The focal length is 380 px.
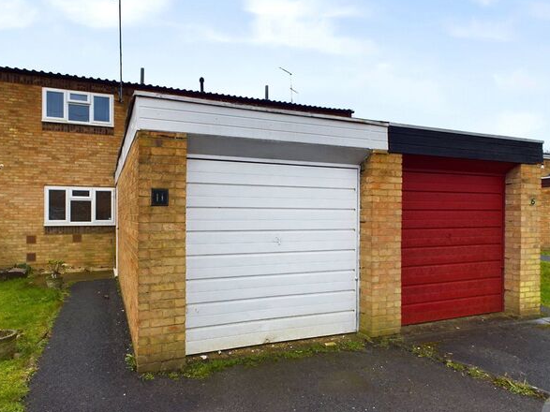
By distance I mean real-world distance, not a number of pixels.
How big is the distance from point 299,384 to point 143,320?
5.89 feet

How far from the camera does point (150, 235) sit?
405 centimetres

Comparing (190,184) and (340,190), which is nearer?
(190,184)

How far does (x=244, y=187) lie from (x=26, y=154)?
865cm

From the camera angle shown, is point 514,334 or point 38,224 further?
point 38,224

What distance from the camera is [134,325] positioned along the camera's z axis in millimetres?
4532

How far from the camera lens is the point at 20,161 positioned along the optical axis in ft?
33.3

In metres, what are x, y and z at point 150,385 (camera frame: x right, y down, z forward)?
(-1.32, 1.89, 3.81)

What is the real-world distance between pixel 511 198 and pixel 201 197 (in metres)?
5.24

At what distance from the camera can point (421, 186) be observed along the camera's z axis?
6.08 meters

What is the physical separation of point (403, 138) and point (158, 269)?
381 centimetres

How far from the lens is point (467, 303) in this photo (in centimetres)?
646

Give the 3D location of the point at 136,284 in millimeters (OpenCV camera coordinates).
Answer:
(-1594, 897, 4165)

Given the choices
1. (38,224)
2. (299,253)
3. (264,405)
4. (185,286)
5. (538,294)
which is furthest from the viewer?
(38,224)

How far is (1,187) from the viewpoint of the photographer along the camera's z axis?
989 centimetres

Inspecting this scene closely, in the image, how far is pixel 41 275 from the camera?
393 inches

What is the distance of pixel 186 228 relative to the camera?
4473mm

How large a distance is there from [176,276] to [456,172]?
15.5 ft

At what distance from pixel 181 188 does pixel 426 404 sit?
129 inches

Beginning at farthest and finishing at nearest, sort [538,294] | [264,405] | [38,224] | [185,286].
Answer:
[38,224]
[538,294]
[185,286]
[264,405]

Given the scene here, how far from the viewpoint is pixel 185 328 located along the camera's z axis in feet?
14.0

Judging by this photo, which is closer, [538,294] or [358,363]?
[358,363]

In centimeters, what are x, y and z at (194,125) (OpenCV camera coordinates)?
(-94, -91, 433)
